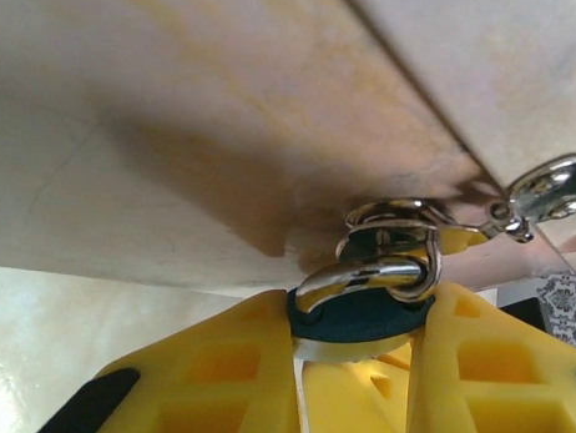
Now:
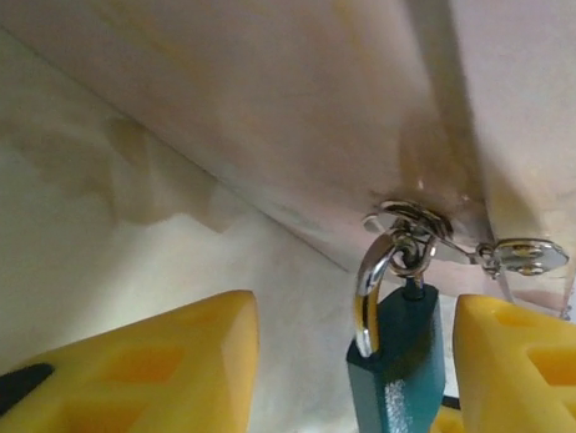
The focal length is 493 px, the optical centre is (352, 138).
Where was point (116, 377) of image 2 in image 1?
on the gripper
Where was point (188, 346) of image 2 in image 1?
on the gripper
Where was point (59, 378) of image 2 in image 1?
on the gripper
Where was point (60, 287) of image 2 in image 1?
out of view
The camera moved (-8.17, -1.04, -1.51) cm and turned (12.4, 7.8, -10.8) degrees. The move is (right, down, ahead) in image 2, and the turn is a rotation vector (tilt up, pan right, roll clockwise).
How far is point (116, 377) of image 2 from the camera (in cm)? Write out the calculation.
In image 1: it moves with the camera, so can't triangulate
Estimated depth ≈ 6.8 cm
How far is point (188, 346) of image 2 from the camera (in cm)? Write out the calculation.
In image 1: it moves with the camera, so can't triangulate
Estimated depth ≈ 7.0 cm
